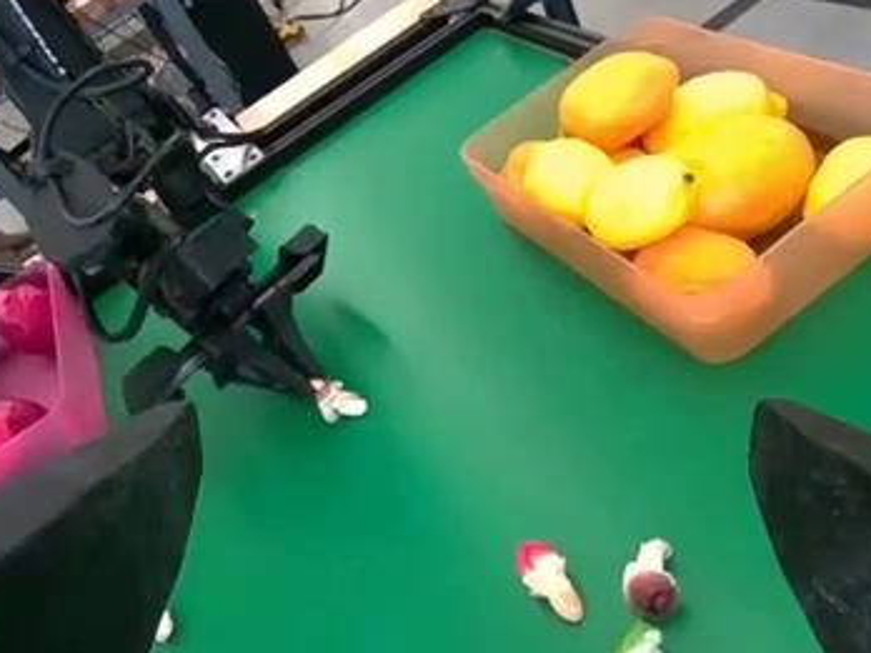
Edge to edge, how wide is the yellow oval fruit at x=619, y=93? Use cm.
7.7 centimetres.
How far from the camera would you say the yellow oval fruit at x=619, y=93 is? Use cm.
52.0 centimetres.
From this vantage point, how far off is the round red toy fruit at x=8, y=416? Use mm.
629 millimetres.
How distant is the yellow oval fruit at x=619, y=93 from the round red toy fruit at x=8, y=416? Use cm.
50.6 centimetres.
